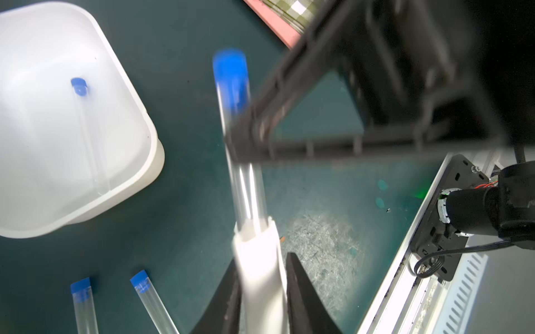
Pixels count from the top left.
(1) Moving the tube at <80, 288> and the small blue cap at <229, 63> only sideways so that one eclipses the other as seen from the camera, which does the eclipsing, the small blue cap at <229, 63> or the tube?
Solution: the small blue cap
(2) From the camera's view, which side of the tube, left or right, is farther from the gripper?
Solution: left
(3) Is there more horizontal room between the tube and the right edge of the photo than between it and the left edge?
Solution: yes
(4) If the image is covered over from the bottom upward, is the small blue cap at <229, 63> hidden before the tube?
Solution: no
